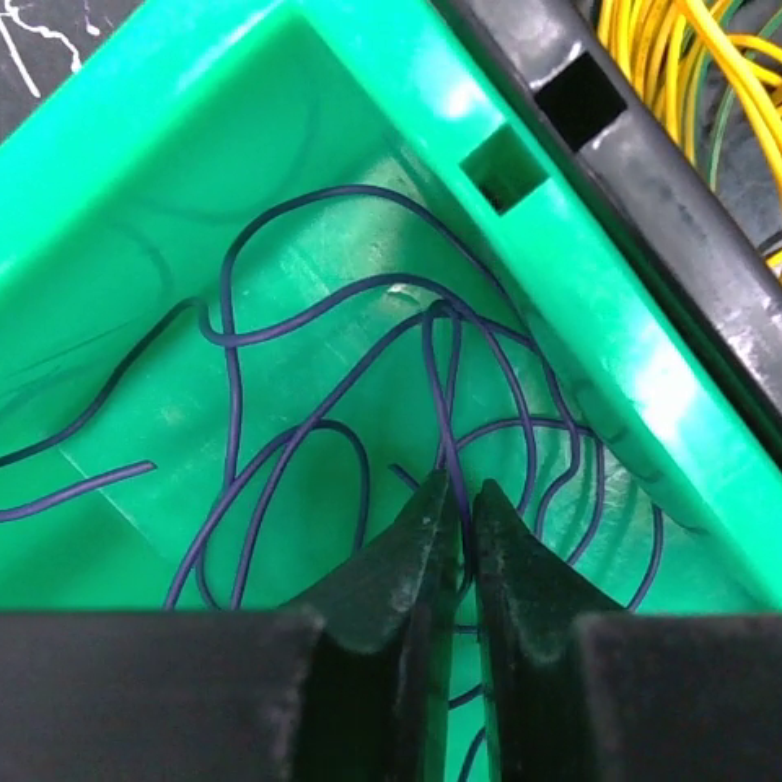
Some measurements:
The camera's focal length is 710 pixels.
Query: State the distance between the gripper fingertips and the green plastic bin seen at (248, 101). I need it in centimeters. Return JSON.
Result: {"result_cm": 9.1}
